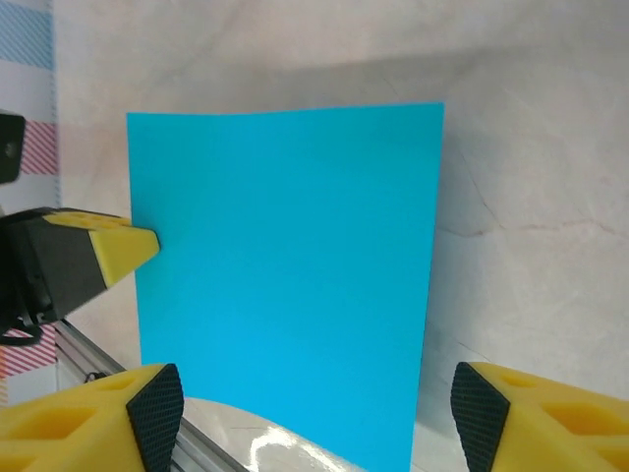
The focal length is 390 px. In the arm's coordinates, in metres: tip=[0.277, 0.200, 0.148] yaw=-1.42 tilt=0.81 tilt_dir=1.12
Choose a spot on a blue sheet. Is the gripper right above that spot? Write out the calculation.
Blue sheet: pixel (282, 294)
Going straight down, the gripper lands at: (489, 297)
Error right in the image ≈ -0.097 m
Error up in the image ≈ -0.002 m
Image right, in the arm's axes = (cos(yaw), sin(yaw)) = (cos(-1.42), sin(-1.42)) = (0.150, -0.989)
Image up, in the arm's axes = (-sin(yaw), cos(yaw)) = (0.989, 0.150)
Move = error right × image right + error up × image up = -0.097 × (0.150, -0.989) + (-0.002) × (0.989, 0.150) = (-0.017, 0.096) m
Goal = tip + move = (0.277, 0.200) + (-0.017, 0.096) = (0.260, 0.296) m
Distance to move = √((-0.017)² + 0.096²) = 0.097 m
Lined up (within 0.02 m)? 0.097 ≥ 0.02, so no
